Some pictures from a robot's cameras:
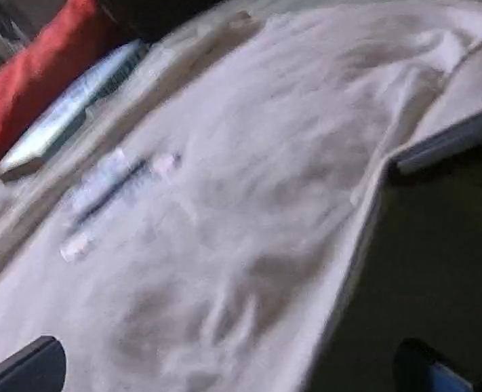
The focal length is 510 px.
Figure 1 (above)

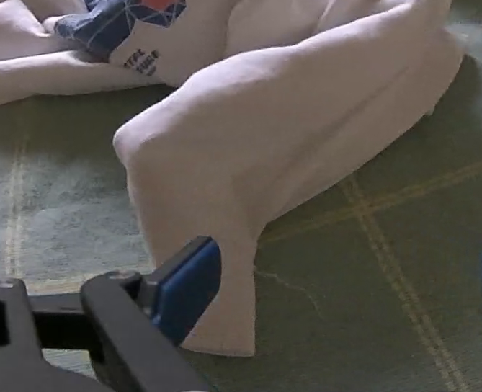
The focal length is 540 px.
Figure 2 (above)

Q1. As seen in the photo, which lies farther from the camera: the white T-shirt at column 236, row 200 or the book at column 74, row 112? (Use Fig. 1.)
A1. Seen from the camera, of the white T-shirt at column 236, row 200 and the book at column 74, row 112 the further one is the book.

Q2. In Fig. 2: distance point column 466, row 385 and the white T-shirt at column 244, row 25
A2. The 3D distance between point column 466, row 385 and the white T-shirt at column 244, row 25 comes to 181 millimetres.

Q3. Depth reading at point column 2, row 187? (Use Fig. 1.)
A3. The distance from the camera to point column 2, row 187 is 725 millimetres.

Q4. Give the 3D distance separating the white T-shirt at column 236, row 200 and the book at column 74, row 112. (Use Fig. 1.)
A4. The real-world distance between the white T-shirt at column 236, row 200 and the book at column 74, row 112 is approximately 496 millimetres.

